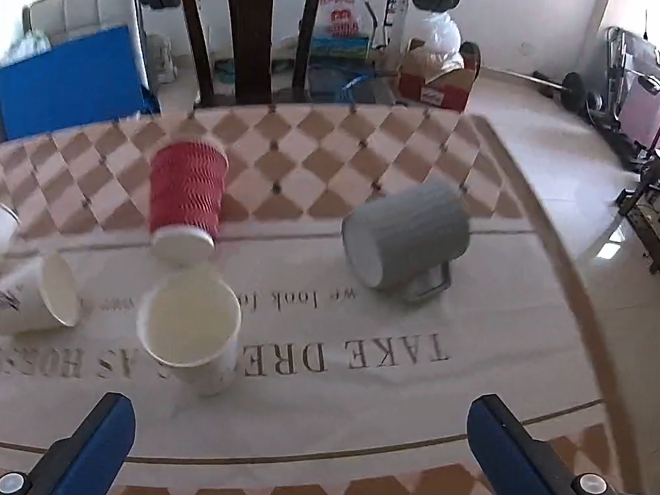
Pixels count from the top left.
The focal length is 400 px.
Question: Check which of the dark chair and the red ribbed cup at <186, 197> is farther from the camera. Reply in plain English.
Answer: The dark chair, by depth.

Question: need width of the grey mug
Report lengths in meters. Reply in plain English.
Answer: That'd be about 0.128 m.

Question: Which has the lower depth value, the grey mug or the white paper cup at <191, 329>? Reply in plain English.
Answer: I'd say the white paper cup.

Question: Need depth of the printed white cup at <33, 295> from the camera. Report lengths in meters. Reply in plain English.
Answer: I'd estimate 0.310 m.

